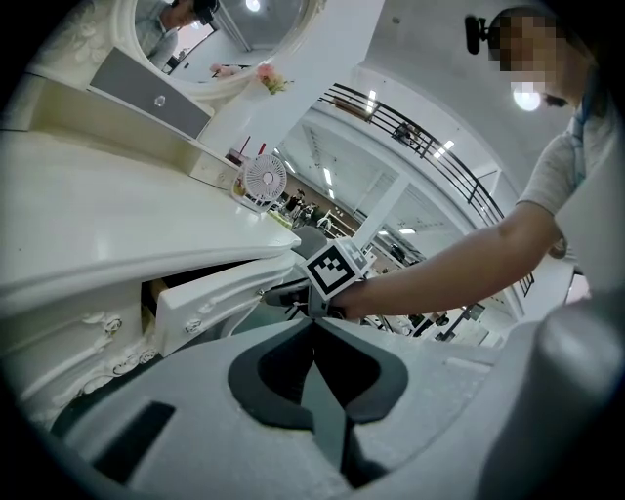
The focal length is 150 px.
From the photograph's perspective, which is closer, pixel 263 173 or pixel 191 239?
pixel 191 239

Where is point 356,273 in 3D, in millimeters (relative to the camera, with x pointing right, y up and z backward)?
(60, -37, -192)

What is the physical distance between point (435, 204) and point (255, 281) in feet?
10.137

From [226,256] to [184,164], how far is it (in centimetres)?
33.6

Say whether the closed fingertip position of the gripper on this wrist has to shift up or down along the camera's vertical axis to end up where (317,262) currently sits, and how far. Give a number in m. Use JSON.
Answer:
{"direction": "up", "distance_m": 0.031}

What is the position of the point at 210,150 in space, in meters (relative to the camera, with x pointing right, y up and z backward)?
(-0.267, 0.252, -0.301)

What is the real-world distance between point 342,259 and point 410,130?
3824mm

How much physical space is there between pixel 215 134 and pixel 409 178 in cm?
286.9

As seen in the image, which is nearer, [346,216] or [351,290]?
[351,290]

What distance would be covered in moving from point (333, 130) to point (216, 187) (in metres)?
2.925

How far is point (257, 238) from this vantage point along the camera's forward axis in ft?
0.934

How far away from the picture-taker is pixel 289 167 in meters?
4.532

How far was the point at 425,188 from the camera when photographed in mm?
2133

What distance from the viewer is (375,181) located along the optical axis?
10.807ft

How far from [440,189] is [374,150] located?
1.391m

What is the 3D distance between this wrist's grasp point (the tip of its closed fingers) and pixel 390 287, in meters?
0.115

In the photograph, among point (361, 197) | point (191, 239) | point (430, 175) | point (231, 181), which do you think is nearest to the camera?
point (191, 239)

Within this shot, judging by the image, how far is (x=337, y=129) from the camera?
2358 millimetres

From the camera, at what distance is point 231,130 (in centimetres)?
32.4

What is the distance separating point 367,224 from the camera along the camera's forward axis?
245.2 cm

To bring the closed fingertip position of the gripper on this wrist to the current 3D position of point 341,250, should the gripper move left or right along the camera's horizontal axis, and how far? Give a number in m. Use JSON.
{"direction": "right", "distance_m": 0.032}

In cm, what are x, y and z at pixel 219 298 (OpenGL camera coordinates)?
(-12.3, -6.9, -17.0)

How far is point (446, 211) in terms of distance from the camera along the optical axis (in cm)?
207.9

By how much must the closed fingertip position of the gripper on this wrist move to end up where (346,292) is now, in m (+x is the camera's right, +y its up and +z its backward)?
(0.040, -0.012, -0.092)

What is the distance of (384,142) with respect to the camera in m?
2.142

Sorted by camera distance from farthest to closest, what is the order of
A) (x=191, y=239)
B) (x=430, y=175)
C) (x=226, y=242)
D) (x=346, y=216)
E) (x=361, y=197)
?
1. (x=346, y=216)
2. (x=361, y=197)
3. (x=430, y=175)
4. (x=226, y=242)
5. (x=191, y=239)

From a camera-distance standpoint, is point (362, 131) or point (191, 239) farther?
point (362, 131)
